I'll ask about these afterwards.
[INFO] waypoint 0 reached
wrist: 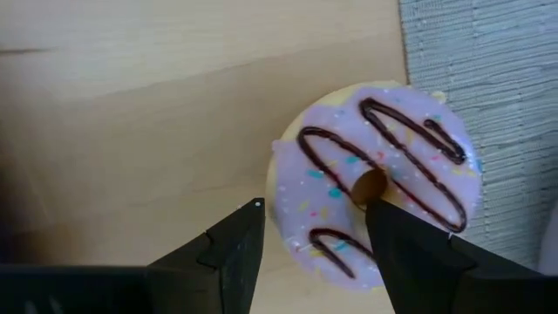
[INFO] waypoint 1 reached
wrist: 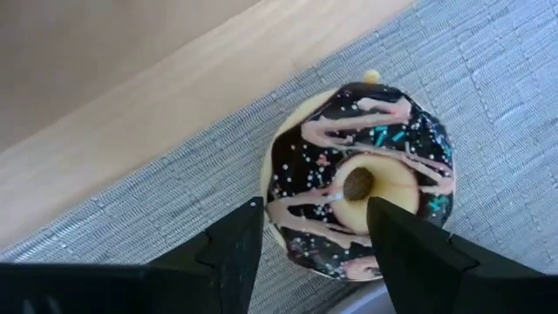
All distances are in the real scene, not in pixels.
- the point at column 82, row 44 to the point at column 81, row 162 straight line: 4.7 cm
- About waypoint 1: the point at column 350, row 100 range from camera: 10.3 cm
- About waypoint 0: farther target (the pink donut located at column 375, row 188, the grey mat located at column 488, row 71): The grey mat
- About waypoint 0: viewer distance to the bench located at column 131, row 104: 11.2 cm
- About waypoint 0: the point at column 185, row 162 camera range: 12.0 cm
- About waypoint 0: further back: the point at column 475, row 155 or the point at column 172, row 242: The point at column 172, row 242
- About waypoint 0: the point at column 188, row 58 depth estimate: 11.1 cm
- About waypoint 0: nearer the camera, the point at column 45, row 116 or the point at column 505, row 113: The point at column 45, row 116
